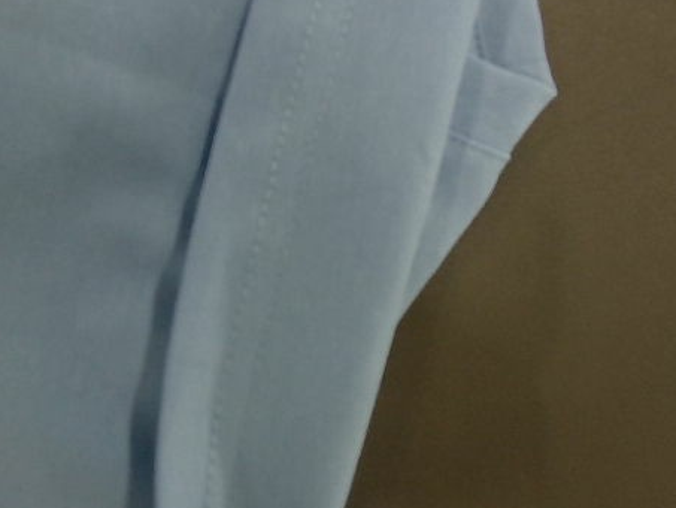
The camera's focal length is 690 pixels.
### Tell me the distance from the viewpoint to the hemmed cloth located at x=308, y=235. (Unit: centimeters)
14.1

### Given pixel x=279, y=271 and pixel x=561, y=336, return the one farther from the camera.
pixel x=561, y=336

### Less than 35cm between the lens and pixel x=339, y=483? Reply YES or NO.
YES.

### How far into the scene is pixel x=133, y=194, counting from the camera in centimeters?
13.2

